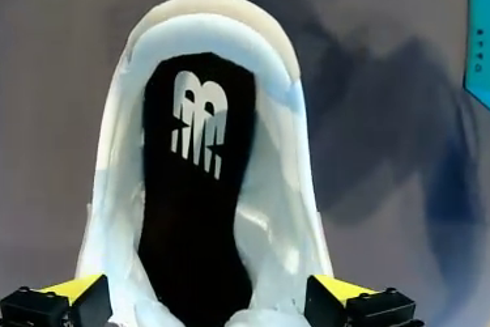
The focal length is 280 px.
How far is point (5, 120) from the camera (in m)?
0.177
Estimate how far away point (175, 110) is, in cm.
14.2
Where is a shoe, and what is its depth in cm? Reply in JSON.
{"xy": [224, 107], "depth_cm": 13.9}
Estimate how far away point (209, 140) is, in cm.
14.6
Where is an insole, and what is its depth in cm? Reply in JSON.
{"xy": [197, 94], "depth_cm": 13.7}
